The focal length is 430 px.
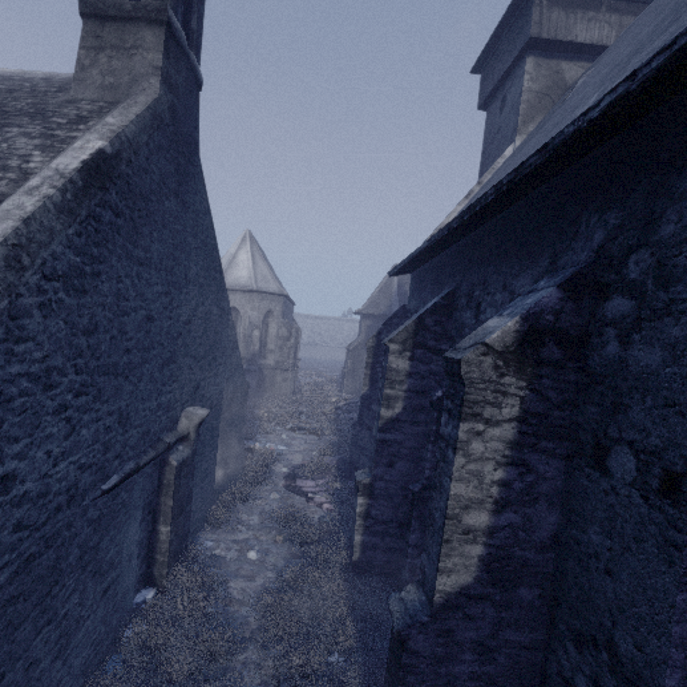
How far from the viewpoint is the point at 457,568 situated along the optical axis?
4.31 m

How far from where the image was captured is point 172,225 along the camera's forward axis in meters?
7.04

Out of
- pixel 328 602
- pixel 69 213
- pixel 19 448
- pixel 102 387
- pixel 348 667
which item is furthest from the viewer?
pixel 328 602

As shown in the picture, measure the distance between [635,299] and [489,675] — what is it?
387cm

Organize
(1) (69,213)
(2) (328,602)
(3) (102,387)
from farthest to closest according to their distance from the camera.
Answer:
(2) (328,602) → (3) (102,387) → (1) (69,213)

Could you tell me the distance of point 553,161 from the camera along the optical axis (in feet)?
15.0

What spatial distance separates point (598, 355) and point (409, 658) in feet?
11.4

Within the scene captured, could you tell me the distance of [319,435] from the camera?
2108cm

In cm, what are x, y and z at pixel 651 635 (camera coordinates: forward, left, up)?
(310, -214, -205)

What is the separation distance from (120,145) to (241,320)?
24.0 meters

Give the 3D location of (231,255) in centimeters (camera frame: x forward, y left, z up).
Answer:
(2979, 800, 620)

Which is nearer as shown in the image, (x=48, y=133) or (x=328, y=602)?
(x=48, y=133)

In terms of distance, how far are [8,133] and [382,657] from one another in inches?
349

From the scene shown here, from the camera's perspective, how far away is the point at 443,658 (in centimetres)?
431

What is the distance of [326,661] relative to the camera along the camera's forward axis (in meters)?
6.33

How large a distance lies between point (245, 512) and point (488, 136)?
1465cm

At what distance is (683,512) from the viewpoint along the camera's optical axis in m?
2.96

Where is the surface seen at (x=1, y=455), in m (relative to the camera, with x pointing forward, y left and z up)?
(3.26, 2.77, -0.91)

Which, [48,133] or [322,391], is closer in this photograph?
[48,133]

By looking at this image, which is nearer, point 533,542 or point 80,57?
point 533,542

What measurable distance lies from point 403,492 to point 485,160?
12081mm

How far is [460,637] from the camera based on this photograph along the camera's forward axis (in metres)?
4.31

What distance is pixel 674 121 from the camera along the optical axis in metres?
3.43
